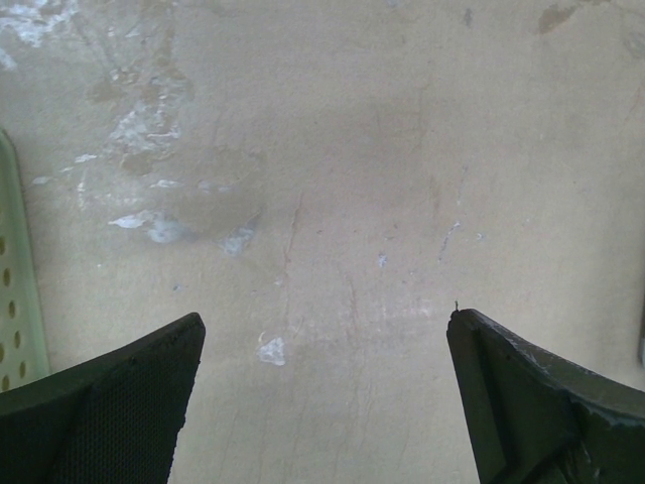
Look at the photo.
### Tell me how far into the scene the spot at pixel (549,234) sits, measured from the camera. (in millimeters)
294 millimeters

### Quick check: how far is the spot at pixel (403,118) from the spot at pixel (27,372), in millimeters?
236 millimeters

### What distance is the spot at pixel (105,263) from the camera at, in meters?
0.229 meters

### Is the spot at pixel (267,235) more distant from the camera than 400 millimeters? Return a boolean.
false

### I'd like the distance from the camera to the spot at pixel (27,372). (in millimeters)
214 millimeters

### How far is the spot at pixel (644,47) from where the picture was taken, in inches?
11.5 inches

